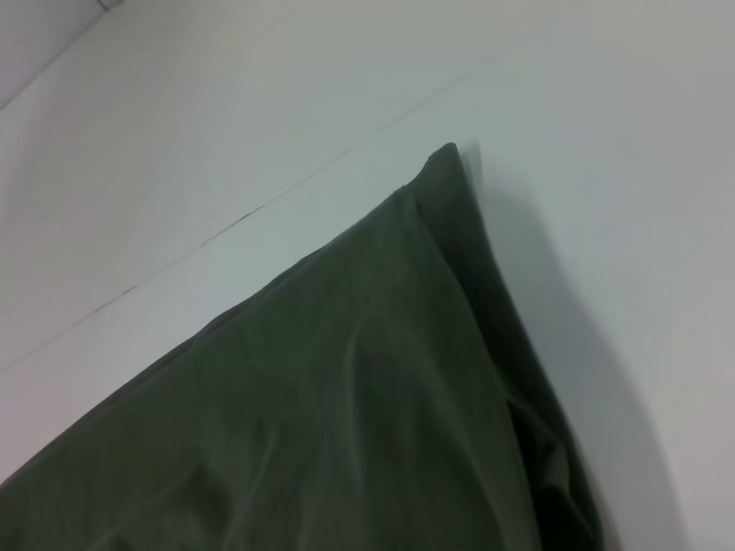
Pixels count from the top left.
the shirt at 343,413 camera distance (metres) = 0.313
depth at the surface at 411,218 (metres) = 0.352
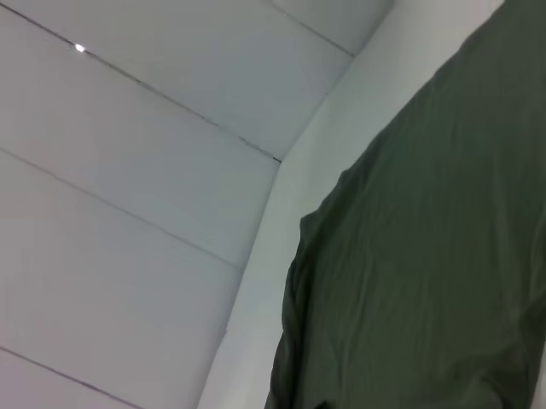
the shirt at 426,256 camera distance (metres) = 0.468
depth at the wall panels at 129,170 (metres) = 1.233
